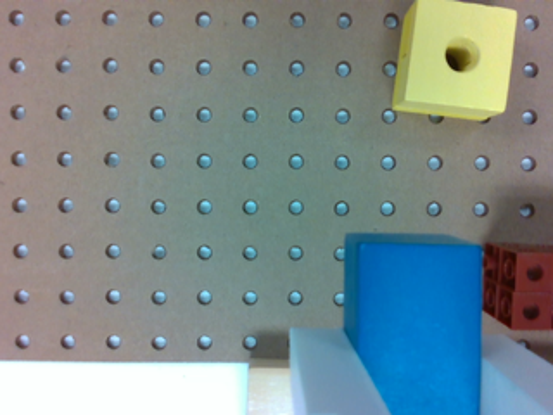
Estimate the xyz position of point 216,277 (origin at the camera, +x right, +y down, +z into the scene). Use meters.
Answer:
(-0.034, 0.039, 0.293)

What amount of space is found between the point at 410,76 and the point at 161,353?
19.7 cm

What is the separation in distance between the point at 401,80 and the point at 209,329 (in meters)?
0.168

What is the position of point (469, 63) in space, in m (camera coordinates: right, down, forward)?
(0.097, -0.073, 0.271)

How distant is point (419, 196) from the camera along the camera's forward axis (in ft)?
0.958

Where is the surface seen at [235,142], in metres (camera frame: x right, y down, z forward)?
(-0.023, -0.035, 0.290)

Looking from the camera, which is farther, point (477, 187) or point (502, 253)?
point (477, 187)

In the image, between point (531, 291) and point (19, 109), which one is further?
point (19, 109)

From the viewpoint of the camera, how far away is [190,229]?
29.2 cm

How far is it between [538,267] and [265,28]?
0.186 m

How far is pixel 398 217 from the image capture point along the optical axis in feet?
0.959

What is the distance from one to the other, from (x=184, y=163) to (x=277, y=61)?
0.247 feet

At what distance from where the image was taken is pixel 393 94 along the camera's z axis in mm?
290

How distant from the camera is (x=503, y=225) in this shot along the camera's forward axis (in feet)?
0.963

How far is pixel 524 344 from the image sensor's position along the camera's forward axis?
29.5 centimetres

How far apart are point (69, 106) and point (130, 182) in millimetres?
52

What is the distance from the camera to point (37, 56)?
0.949ft

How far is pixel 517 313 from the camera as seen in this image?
0.857ft

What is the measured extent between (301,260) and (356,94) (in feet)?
0.315

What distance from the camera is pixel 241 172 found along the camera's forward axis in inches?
11.46

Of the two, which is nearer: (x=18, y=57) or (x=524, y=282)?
(x=524, y=282)
